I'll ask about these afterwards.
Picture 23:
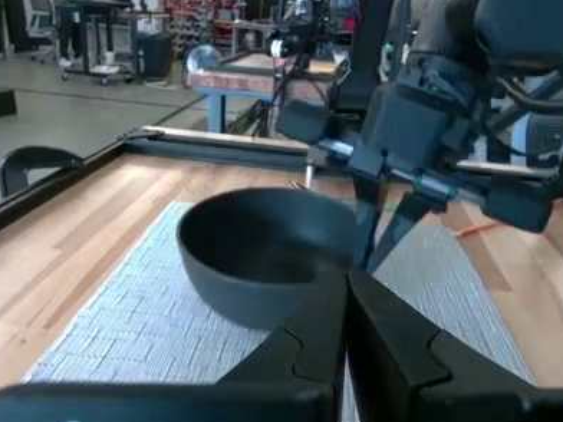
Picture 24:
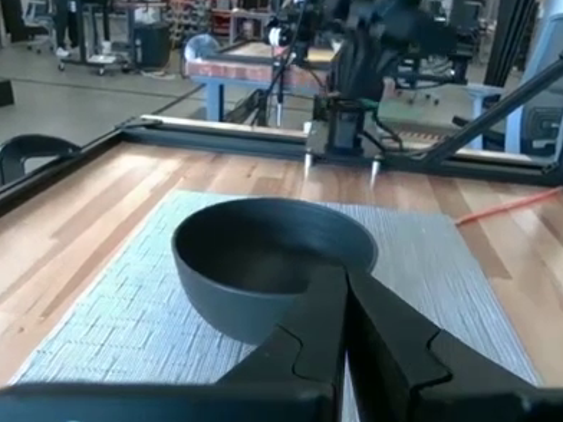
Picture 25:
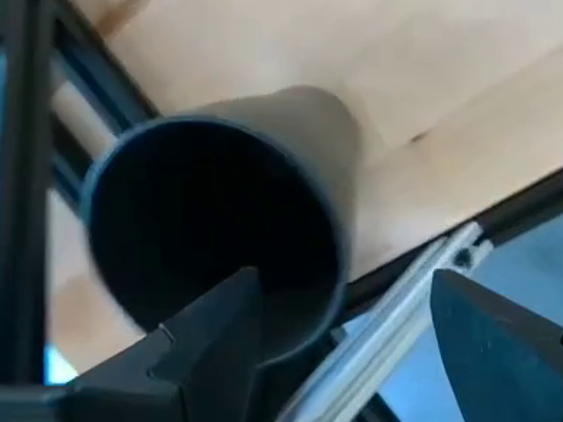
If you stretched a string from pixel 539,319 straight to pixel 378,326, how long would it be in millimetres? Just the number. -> 160
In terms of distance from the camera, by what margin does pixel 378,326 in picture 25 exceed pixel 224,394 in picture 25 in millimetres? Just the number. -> 152
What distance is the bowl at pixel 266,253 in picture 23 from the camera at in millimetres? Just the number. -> 415
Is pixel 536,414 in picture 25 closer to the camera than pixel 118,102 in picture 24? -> Yes.
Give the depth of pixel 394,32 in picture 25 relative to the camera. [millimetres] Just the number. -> 222
